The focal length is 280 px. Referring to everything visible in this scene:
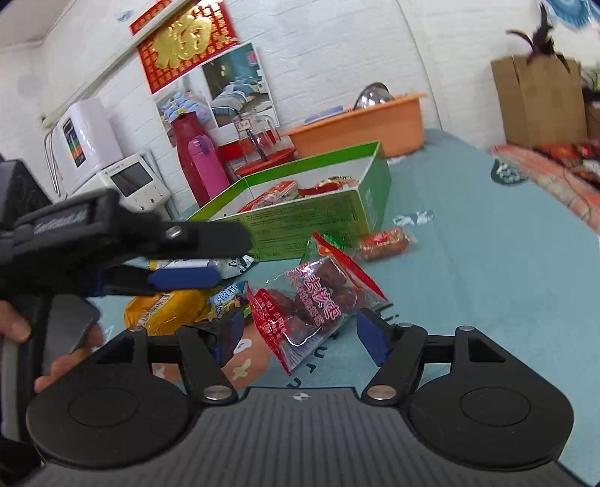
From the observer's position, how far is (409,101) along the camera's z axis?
44.3 centimetres

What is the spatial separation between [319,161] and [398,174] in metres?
0.133

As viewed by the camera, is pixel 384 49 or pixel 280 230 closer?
pixel 280 230

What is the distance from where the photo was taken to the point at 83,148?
0.670 m

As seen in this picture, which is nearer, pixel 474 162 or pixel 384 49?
pixel 474 162

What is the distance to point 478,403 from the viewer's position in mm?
45

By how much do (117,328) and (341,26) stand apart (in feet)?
2.718

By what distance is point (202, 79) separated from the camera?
2.280 ft

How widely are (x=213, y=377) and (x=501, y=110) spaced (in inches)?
34.77

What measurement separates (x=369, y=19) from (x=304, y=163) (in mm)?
499

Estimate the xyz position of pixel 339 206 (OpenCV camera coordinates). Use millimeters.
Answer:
(35, -33, 255)

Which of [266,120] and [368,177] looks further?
[266,120]

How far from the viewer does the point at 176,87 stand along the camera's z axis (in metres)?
0.718

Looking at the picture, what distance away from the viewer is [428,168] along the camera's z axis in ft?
1.352

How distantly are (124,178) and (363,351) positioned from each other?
2.960 ft

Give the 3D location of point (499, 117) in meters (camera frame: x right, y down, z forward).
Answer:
(0.567, -0.362, 0.592)

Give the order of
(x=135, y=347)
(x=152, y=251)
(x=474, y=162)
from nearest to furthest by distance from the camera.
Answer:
(x=135, y=347) → (x=152, y=251) → (x=474, y=162)

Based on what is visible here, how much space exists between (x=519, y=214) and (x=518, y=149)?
492mm

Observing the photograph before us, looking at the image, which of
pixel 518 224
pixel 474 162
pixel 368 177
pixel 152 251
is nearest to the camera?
pixel 152 251

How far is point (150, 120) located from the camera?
79.9 cm

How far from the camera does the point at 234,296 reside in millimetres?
241

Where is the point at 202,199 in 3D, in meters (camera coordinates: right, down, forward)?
(-0.284, -0.126, 0.761)

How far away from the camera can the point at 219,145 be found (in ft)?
2.597
